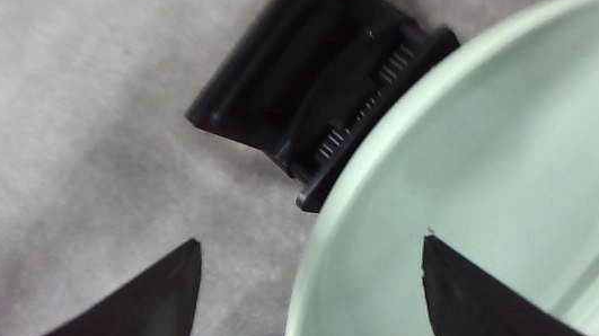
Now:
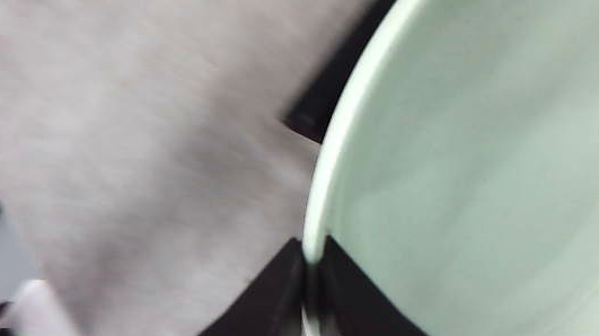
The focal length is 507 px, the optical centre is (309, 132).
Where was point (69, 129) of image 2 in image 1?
out of view
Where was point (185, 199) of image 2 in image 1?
[98, 203]
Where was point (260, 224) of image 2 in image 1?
[178, 231]
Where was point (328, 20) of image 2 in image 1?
[254, 7]
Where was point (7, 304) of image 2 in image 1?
out of view
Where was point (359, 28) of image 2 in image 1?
[272, 9]
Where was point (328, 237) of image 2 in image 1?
on the gripper
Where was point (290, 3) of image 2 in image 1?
out of view
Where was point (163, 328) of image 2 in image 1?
out of view
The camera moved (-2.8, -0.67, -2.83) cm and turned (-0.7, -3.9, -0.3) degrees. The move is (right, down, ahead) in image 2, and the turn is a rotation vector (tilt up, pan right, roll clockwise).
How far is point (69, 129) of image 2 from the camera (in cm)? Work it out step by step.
Match in image 1: out of view, so can't triangulate
Depth ~ 47.9 cm
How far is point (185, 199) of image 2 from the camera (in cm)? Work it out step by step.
Match in image 1: (98, 203)
Lens distortion: small
Without the rotation = (98, 203) rotated by (0.7, 3.9, 0.3) degrees = (137, 194)
Disparity in x = 137 - 185 = -48 px
Pixels from centre = 137 - 309 = -172 px
Depth = (focal length * move right - pixels from centre * move ahead) / disparity = (507 * (-2.8) - (-172) * (-2.83)) / (-48) = (-1419.6 - 486.76) / (-48) = -1906.36 / (-48) = 39.7 cm
